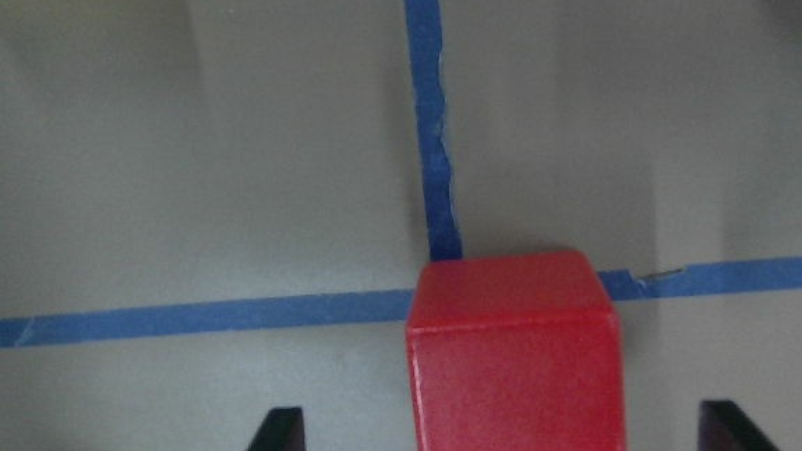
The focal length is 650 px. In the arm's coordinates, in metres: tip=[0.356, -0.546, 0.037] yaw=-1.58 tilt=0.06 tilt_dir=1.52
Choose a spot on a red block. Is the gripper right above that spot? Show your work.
Red block: at (512, 337)
Spot straight below the gripper: (496, 418)
Gap right in the image ≈ 0.004 m
Gap up in the image ≈ 0.024 m
Image right, in the arm's axes = (cos(yaw), sin(yaw)) = (cos(-1.58), sin(-1.58)) = (-0.009, -1.000)
Image up, in the arm's axes = (-sin(yaw), cos(yaw)) = (1.000, -0.009)
Move = gap right * image right + gap up * image up = 0.004 * (-0.009, -1.000) + 0.024 * (1.000, -0.009) = (0.024, -0.004) m
Goal = tip + move = (0.356, -0.546) + (0.024, -0.004) = (0.380, -0.550) m
Length of the move = sqrt(0.024^2 + (-0.004)^2) = 0.024 m
Lined up (within 0.02 m)? 0.024 >= 0.02, so no
